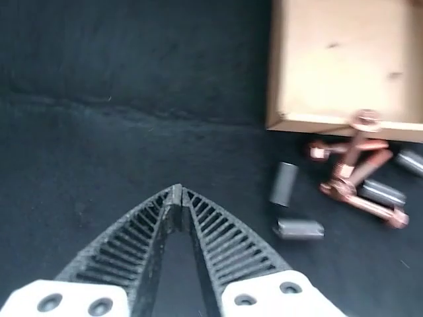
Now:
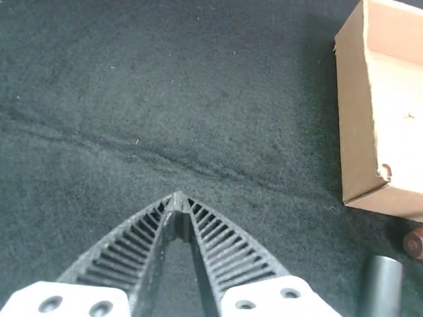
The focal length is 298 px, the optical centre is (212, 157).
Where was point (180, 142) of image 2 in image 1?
[143, 94]
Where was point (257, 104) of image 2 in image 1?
[202, 50]
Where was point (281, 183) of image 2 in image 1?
[220, 117]
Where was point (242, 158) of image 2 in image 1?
[191, 101]
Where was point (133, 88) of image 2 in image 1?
[99, 51]
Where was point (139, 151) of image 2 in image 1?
[114, 106]
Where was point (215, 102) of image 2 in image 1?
[167, 53]
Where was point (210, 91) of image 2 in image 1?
[162, 44]
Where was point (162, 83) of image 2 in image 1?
[121, 43]
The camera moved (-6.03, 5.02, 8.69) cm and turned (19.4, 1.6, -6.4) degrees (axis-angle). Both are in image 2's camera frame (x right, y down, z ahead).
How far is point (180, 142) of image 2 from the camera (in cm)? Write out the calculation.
Match in image 1: (143, 94)
Lens distortion: small
Corrected for the turn = (143, 94) rotated by (-19.4, -1.6, 6.4) degrees = (137, 188)
Parallax in y = 188 - 142 = 46 px
Pixels from centre = 188 - 157 = 31 px
Depth = (focal length * move down - pixels from centre * move ahead) / parallax = (298 * 5.02 - 31 * 8.69) / 46 = (1495.96 - 269.39) / 46 = 1226.57 / 46 = 26.7 cm
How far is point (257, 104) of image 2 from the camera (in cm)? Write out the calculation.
Match in image 1: (202, 50)
Lens distortion: small
Corrected for the turn = (202, 50) rotated by (-19.4, -1.6, 6.4) degrees = (200, 154)
Parallax in x = 200 - 257 = -57 px
Pixels from centre = 200 - 212 = -12 px
Depth = (focal length * move right - pixels from centre * move ahead) / parallax = (298 * (-6.03) - (-12) * 8.69) / (-57) = (-1796.94 - (-104.28)) / (-57) = -1692.66 / (-57) = 29.7 cm
